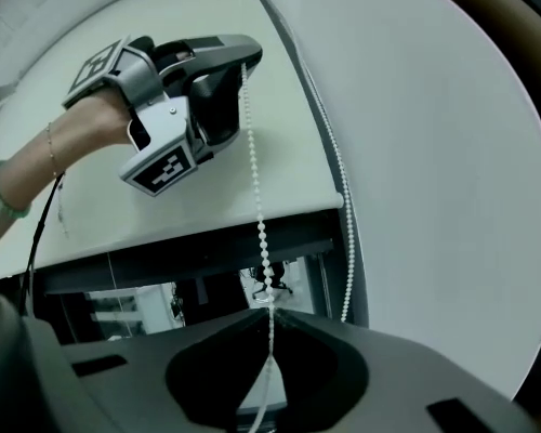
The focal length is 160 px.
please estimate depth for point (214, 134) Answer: 5.7 inches
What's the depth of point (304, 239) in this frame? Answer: 11.7 inches
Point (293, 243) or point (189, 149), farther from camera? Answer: point (293, 243)
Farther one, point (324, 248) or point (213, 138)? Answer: point (324, 248)
